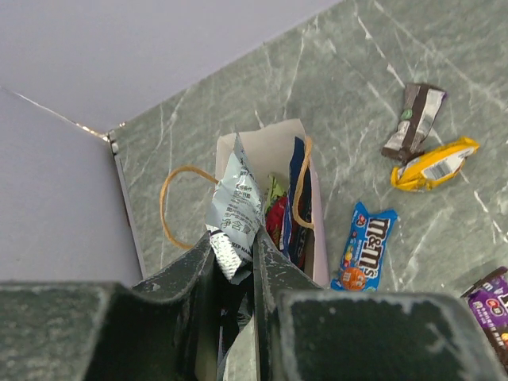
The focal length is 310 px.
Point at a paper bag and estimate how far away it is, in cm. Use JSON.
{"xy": [268, 146], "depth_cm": 33.2}
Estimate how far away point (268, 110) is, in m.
0.53
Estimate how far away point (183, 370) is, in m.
0.07
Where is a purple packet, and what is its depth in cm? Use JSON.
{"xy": [487, 295], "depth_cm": 35.5}
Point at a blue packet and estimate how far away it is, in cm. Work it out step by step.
Position in the image: (371, 229)
Endpoints: (346, 244), (383, 255)
Apparent size = sqrt((383 - 346)^2 + (255 - 244)^2) = 39 px
Real size ≈ 4.9 cm
Depth = focal length * real size / apparent size = 310 * 4.9 / 39 = 38.9 cm
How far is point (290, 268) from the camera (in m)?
0.09
